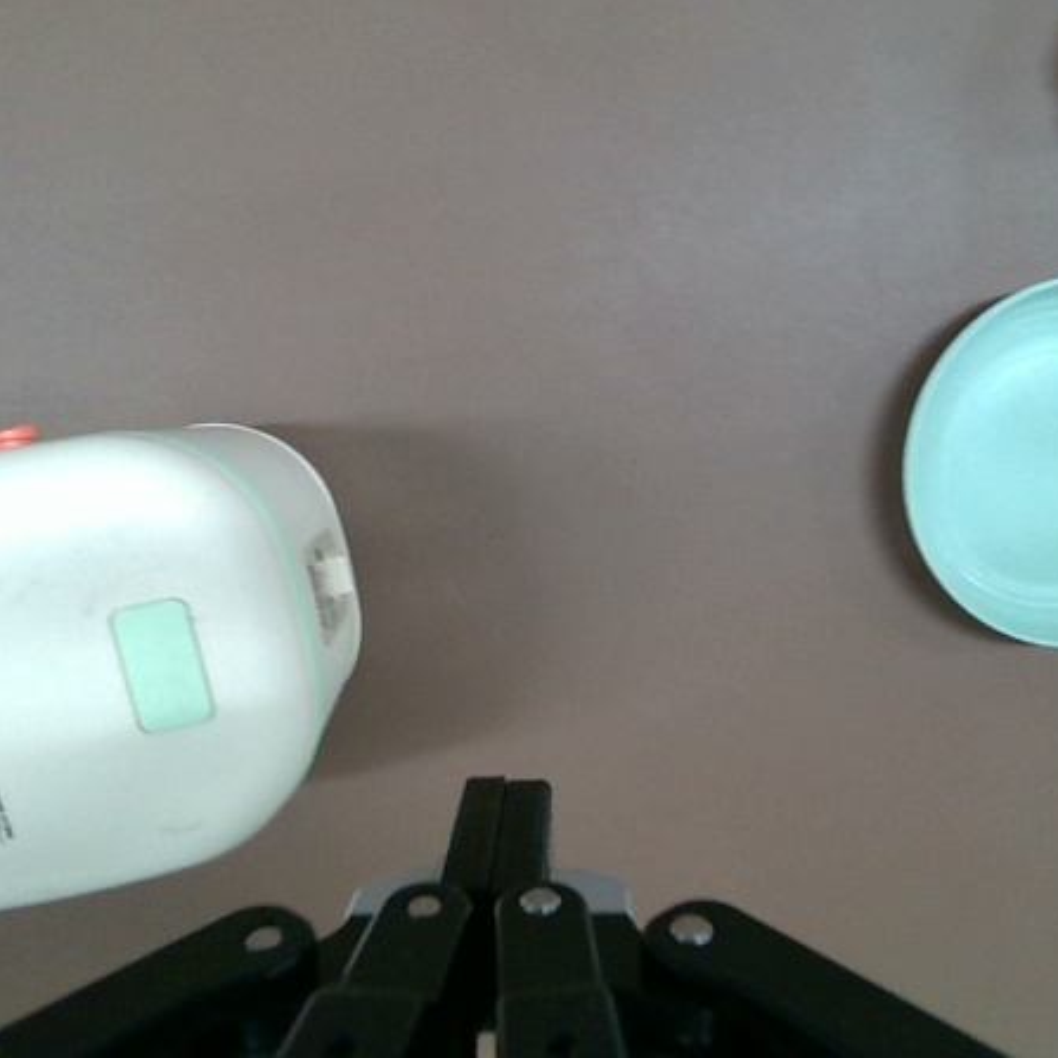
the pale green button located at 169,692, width The pale green button located at 169,692 is approximately 0.025 m in width.
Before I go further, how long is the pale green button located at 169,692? The longest visible dimension of the pale green button located at 169,692 is 0.045 m.
